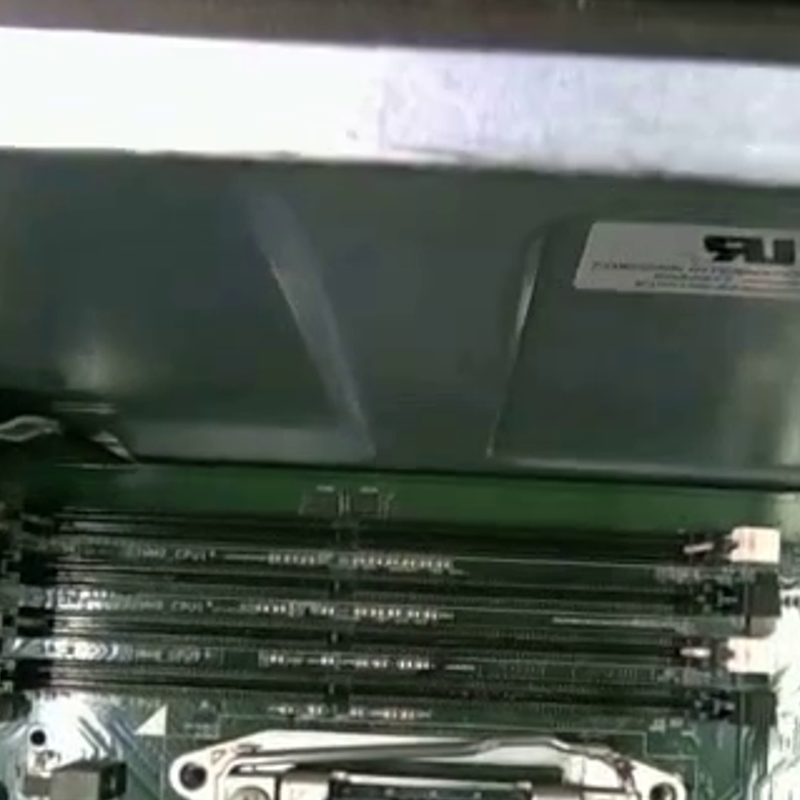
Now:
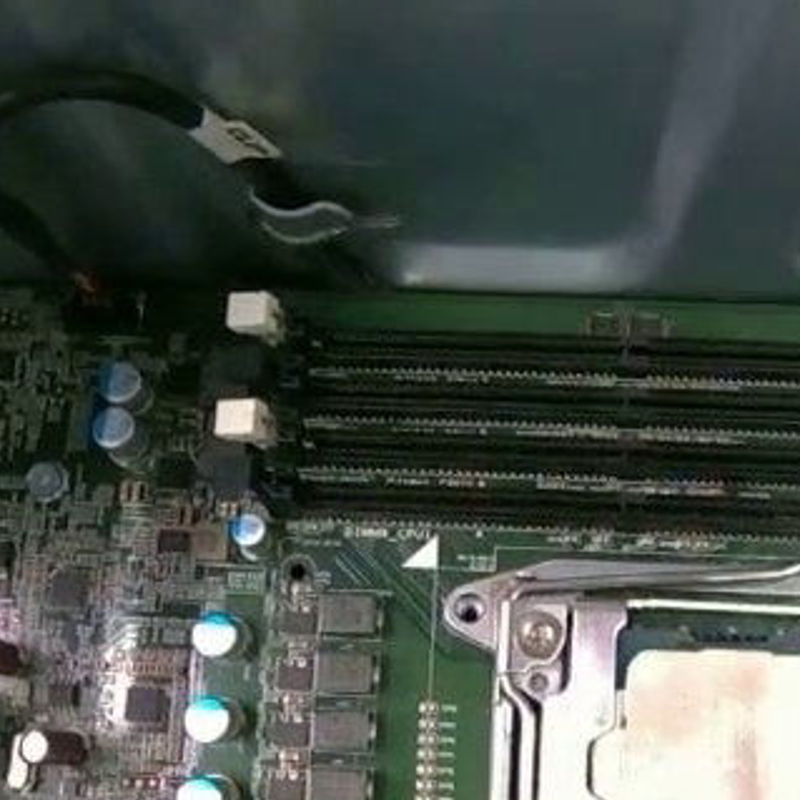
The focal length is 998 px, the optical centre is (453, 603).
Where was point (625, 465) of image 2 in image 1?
[337, 644]
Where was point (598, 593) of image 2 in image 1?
[306, 767]
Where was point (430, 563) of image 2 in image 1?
[159, 730]
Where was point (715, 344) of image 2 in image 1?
[426, 524]
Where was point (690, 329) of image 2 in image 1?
[405, 505]
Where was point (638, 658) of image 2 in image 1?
out of view
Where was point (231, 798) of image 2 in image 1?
out of view
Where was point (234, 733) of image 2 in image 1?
out of view
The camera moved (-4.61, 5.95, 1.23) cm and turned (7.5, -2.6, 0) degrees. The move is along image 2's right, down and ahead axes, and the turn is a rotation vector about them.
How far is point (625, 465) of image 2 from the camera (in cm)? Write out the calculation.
Match in image 1: (337, 644)
Lens distortion: small
Corrected for the turn = (337, 644) rotated by (-7.5, 2.6, 0) degrees = (381, 776)
Shift in y = 776 - 465 = 311 px
Pixels from centre = 776 - 603 = 173 px
Depth = (focal length * move down - pixels from centre * move ahead) / shift = (998 * 5.95 - 173 * 1.23) / 311 = (5938.1 - 212.79) / 311 = 5725.31 / 311 = 18.4 cm
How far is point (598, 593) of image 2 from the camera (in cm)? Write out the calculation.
Match in image 1: (306, 767)
Lens distortion: small
Corrected for the turn = (306, 767) rotated by (-7.5, 2.6, 0) degrees = (348, 904)
Shift in y = 904 - 593 = 311 px
Pixels from centre = 904 - 603 = 301 px
Depth = (focal length * move down - pixels from centre * move ahead) / shift = (998 * 5.95 - 301 * 1.23) / 311 = (5938.1 - 370.23) / 311 = 5567.87 / 311 = 17.9 cm
